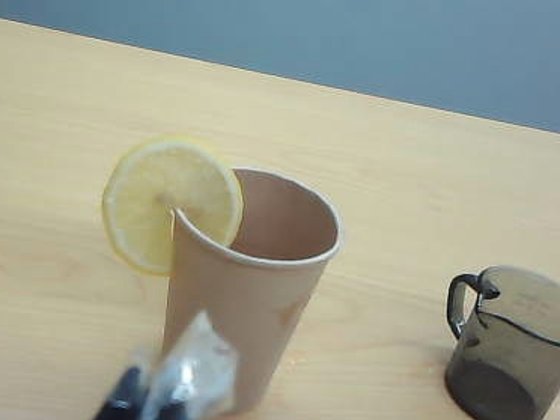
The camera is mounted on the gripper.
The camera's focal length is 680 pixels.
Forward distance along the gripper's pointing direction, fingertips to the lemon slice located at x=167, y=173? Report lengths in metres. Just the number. 0.173
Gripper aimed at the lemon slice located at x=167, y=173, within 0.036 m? No
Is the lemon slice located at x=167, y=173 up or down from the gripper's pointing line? down
